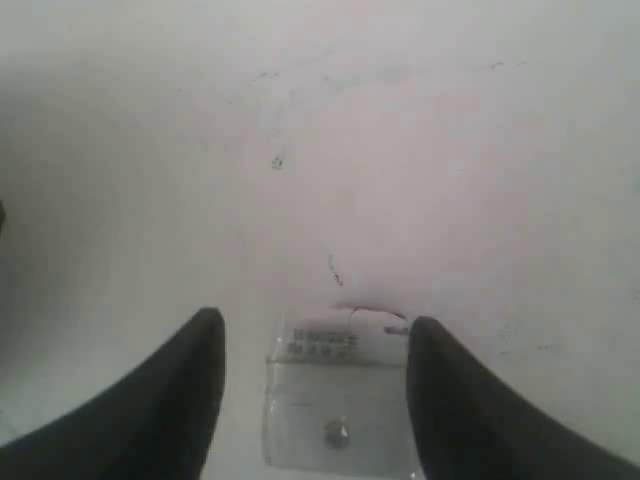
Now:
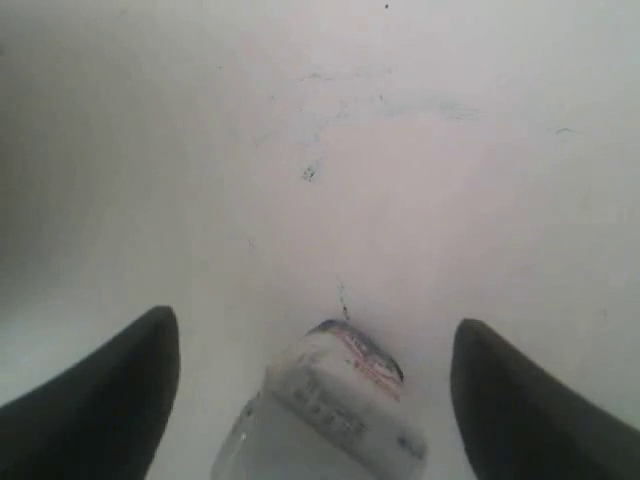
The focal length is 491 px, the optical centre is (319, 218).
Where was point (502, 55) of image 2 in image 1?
[427, 12]
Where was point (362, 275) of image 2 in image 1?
[346, 241]
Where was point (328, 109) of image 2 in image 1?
[283, 100]
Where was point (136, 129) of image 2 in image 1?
[119, 161]
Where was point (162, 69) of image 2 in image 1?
[130, 103]
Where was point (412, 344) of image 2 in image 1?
[405, 292]
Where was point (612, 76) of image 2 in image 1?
[532, 4]
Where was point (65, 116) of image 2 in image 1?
[55, 165]
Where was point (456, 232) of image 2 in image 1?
[422, 181]
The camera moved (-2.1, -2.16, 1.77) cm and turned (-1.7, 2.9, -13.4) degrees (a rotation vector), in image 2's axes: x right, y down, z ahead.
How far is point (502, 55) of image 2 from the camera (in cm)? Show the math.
Same point in image 1: (427, 12)
Lens distortion: small
Without the rotation = (427, 12) rotated by (1.7, -2.9, 13.4) degrees = (449, 25)
Shift in x = 449 − 502 = -53 px
Pixels from centre = 449 − 319 = 130 px
Depth = (focal length × move right − pixels from centre × move ahead) / shift = (491 × (-2.1) − 130 × 1.77) / (-53) = (-1031.1 − 230.1) / (-53) = -1261.2 / (-53) = 23.8 cm
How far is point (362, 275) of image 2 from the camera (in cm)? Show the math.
Same point in image 1: (346, 241)
Lens distortion: small
Without the rotation = (346, 241) rotated by (1.7, -2.9, 13.4) degrees = (317, 229)
Shift in y = 229 − 275 = -46 px
Pixels from centre = 229 − 218 = 11 px
Depth = (focal length × move down − pixels from centre × move ahead) / shift = (491 × (-2.16) − 11 × 1.77) / (-46) = (-1060.56 − 19.47) / (-46) = -1080.03 / (-46) = 23.5 cm
